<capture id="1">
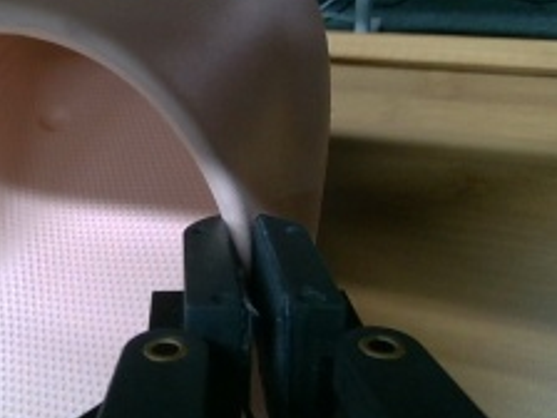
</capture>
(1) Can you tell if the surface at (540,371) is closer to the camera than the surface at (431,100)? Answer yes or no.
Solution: Yes
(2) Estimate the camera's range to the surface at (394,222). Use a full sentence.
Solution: Looking through the camera, the surface at (394,222) is about 19.6 centimetres away.
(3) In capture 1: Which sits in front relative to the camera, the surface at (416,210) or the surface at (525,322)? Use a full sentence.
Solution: Out of the surface at (416,210) and the surface at (525,322), closest to the camera is the surface at (525,322).
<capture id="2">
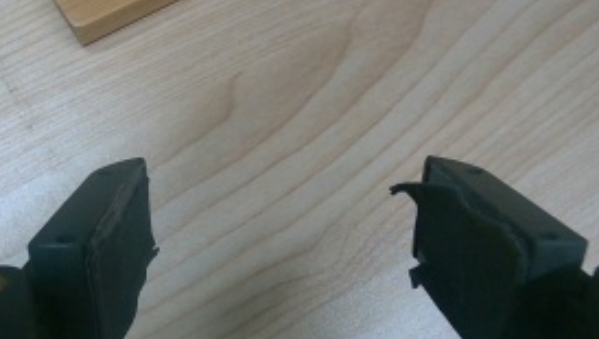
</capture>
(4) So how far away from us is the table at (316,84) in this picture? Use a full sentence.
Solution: In this image, the depth of the table at (316,84) is roughly 17.7 centimetres.
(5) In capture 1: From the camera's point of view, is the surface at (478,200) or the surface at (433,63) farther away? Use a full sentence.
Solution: Seen from the camera, of the surface at (433,63) and the surface at (478,200) the further one is the surface at (433,63).
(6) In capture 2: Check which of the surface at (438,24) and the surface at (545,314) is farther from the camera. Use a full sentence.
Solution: Out of the surface at (438,24) and the surface at (545,314), the one further from the camera is the surface at (438,24).
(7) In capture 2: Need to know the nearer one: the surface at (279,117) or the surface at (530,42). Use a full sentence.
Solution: Between the surface at (279,117) and the surface at (530,42), the one more in the foreground is the surface at (279,117).
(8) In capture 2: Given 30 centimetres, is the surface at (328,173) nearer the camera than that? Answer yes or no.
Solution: Yes
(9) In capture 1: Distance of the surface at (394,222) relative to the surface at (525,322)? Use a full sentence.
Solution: The surface at (525,322) and the surface at (394,222) sit about 5.1 centimetres from each other.
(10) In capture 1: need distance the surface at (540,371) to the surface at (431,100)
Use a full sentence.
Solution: distance from the surface at (540,371) to the surface at (431,100) is roughly 12.2 centimetres
